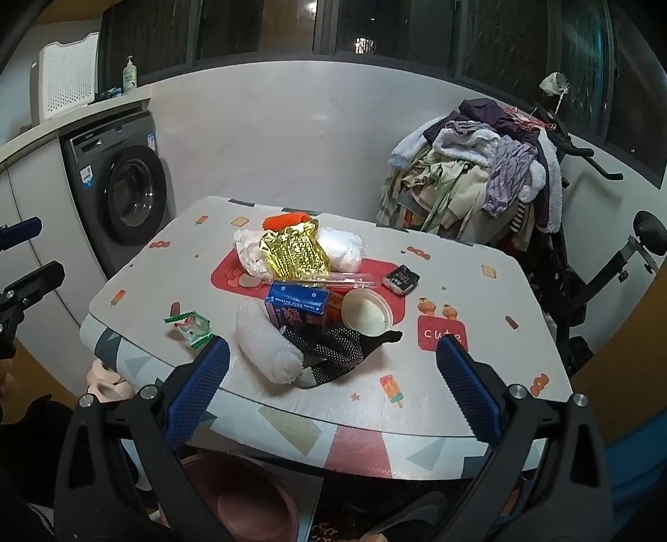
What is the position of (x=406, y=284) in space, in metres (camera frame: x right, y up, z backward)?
(0.138, -0.026, -0.473)

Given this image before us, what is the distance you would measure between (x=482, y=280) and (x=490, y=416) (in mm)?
547

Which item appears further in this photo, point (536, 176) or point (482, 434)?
point (536, 176)

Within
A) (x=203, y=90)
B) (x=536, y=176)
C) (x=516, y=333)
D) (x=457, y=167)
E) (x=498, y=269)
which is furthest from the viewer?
(x=203, y=90)

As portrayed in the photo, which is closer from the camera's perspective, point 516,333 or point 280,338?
point 280,338

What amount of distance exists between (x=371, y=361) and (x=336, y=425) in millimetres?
112

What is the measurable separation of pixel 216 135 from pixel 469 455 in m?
1.467

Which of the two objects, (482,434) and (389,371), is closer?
(482,434)

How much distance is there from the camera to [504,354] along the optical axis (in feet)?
1.206

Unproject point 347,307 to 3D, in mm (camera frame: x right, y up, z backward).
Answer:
(23, -60, -415)

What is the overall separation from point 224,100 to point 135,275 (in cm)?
97.8

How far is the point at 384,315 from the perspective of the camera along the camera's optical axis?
0.425 m

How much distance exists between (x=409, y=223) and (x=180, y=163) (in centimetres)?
122.1

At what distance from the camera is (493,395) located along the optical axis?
0.066 meters

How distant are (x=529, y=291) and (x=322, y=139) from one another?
1.079 metres

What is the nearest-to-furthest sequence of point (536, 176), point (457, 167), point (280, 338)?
1. point (280, 338)
2. point (536, 176)
3. point (457, 167)

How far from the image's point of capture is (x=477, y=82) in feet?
3.231

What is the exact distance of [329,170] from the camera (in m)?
1.236

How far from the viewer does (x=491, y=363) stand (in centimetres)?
35.6

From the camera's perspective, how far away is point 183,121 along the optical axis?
99.0 centimetres

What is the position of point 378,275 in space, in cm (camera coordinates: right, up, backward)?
(9.0, -0.8, -51.7)

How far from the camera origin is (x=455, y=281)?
513 millimetres

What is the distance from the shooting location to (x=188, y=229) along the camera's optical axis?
1.955 ft
